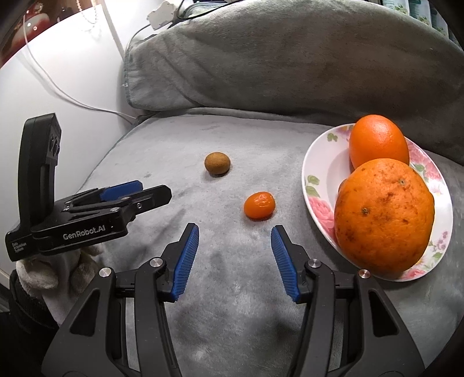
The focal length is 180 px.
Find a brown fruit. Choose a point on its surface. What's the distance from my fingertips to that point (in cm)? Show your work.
Where the fingertips would meet: at (234, 232), depth ≈ 12.9 cm
Brown fruit: at (216, 161), depth ≈ 20.1 cm
Ahead = object depth − fingertip depth = 20.1 − 12.9 = 7.2 cm
Right of the fingertips ≈ -2.0 cm
Down from the fingertips ≈ -6.1 cm
Distance = √(ahead² + right² + down²) = √(7.2² + (-2.0)² + (-6.1)²) = 9.6 cm
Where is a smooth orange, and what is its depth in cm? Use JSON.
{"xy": [374, 138], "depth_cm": 11.6}
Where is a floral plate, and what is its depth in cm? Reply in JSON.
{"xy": [326, 162], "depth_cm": 16.2}
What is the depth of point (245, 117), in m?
0.29
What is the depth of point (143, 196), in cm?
14.4
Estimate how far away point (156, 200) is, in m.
0.16
